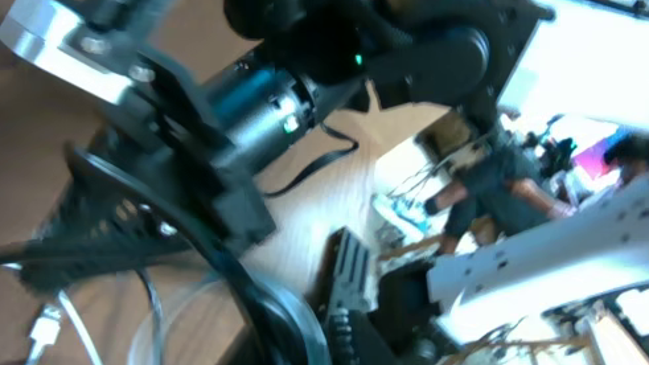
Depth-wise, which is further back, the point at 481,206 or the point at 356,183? point at 481,206
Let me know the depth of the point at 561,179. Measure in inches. 91.3
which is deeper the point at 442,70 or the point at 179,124 point at 442,70
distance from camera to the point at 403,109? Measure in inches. 36.6
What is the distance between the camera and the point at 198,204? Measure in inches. 7.7
